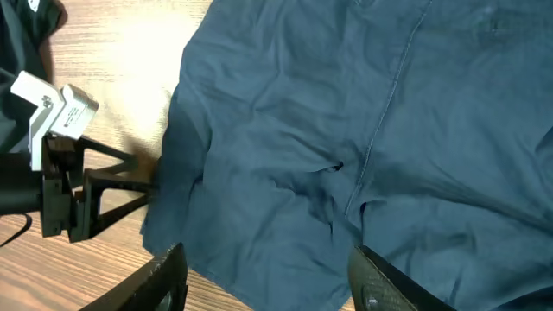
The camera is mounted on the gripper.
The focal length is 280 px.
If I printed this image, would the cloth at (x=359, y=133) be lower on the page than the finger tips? no
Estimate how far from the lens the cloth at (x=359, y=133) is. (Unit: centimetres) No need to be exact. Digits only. 29
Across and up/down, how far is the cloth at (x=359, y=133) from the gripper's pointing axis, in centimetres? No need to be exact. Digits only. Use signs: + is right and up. (9, -3)
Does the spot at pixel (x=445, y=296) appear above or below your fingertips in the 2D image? below
